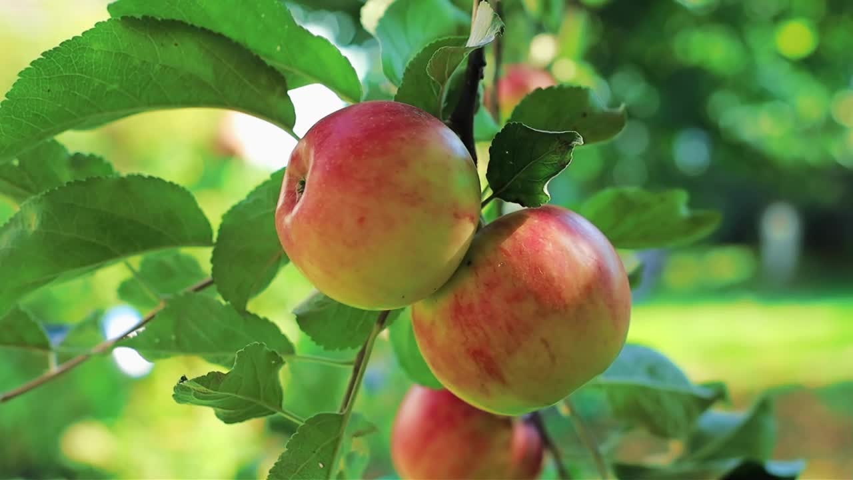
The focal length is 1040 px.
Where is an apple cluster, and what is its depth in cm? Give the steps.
Location: (452, 281)
Edges: (322, 120), (552, 404)
Apparent span = √((552 - 322)² + (404 - 120)²) = 365 px
Real span ≈ 12.0 cm
Distance = focal length × real span / apparent span = 1040 × 12.0 / 365 = 34.2 cm
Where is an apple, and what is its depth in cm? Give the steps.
Location: (526, 313)
Edges: (441, 383), (608, 243)
Apparent span = √((608 - 441)² + (383 - 243)²) = 218 px
Real span ≈ 7.2 cm
Distance = focal length × real span / apparent span = 1040 × 7.2 / 218 = 34.3 cm
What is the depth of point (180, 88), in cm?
37.4
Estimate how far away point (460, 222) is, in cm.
33.2
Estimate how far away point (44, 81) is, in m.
0.354
